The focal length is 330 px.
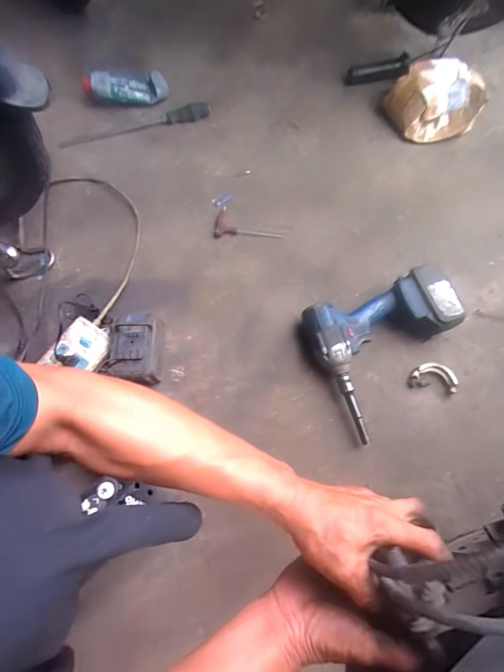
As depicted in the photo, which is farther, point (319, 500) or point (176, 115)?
point (176, 115)

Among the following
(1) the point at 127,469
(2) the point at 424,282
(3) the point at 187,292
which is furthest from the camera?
(3) the point at 187,292

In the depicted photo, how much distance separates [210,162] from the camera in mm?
733

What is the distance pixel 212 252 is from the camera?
2.190ft

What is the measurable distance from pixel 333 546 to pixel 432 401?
1.256 ft

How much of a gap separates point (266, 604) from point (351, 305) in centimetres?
47.4

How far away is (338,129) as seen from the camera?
0.740 m

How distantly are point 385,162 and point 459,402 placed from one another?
51.6 cm

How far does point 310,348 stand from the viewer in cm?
54.6

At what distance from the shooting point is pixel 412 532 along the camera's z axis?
0.266 metres

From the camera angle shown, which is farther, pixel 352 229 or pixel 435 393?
pixel 352 229

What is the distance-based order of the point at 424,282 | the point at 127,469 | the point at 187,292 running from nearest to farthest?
the point at 127,469 → the point at 424,282 → the point at 187,292

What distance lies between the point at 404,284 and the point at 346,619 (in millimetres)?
467

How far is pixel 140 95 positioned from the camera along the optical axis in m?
0.832

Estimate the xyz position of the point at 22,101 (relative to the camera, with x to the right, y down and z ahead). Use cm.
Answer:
(-31.3, -31.9, 44.8)

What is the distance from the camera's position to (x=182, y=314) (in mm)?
615

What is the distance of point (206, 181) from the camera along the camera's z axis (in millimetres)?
723

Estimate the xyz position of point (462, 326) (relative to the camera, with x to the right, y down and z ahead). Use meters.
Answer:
(0.376, -0.018, 0.590)

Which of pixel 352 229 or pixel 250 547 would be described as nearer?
pixel 250 547

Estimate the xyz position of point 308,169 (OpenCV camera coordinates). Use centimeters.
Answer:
(11.9, -35.2, 69.5)

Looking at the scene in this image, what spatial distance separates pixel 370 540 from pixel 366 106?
84.6 centimetres

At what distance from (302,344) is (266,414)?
13.5 centimetres

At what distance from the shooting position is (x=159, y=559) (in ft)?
1.587
